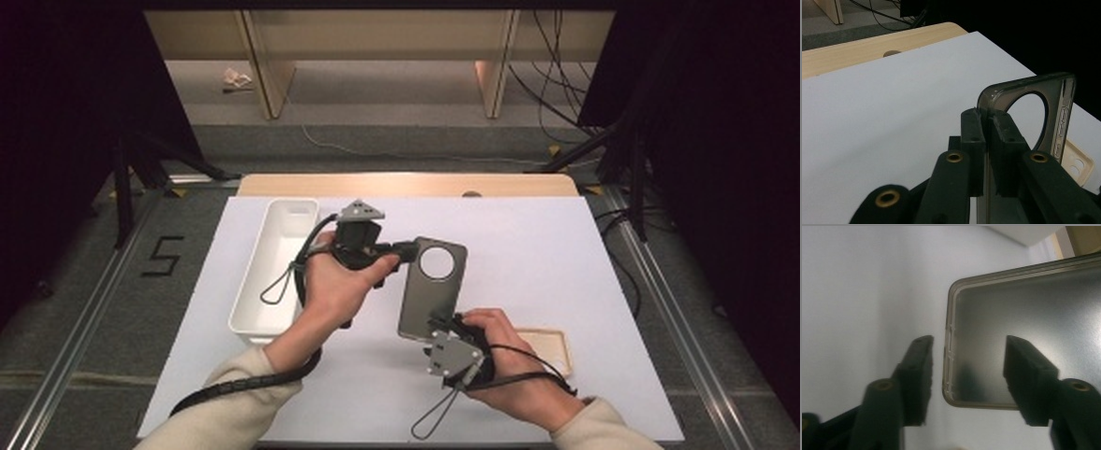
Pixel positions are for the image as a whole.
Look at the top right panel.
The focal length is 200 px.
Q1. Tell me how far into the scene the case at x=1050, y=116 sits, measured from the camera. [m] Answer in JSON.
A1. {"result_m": 0.158}

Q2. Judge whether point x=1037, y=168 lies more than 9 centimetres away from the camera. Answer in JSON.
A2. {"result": false}

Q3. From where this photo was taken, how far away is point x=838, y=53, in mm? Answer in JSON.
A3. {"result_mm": 416}

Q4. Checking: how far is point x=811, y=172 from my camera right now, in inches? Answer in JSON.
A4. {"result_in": 9.7}

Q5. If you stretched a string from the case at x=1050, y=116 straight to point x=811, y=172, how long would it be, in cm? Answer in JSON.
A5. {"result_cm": 26.6}

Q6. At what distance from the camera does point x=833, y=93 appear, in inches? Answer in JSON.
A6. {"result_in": 12.8}

